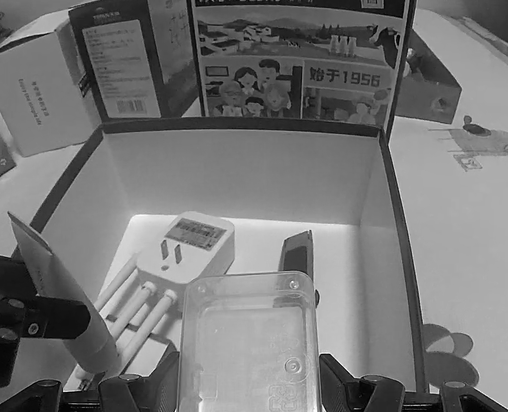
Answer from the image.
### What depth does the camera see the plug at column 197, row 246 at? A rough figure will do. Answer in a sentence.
I'd say 0.30m.

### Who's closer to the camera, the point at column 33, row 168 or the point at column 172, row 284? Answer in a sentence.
The point at column 172, row 284 is nearer.

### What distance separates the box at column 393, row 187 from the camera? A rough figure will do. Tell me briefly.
Looks like 0.24m.

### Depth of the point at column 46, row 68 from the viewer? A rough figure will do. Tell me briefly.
Roughly 0.42m.

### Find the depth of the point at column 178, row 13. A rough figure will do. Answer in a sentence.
It's 0.46m away.

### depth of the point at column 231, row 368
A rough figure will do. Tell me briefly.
About 0.11m from the camera.

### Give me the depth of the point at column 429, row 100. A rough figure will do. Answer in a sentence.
It's roughly 0.50m from the lens.

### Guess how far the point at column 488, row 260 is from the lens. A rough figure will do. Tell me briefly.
0.33m from the camera.

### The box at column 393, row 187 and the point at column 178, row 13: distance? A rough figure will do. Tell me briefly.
0.39m

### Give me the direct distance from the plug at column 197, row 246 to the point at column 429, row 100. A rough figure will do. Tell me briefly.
0.42m

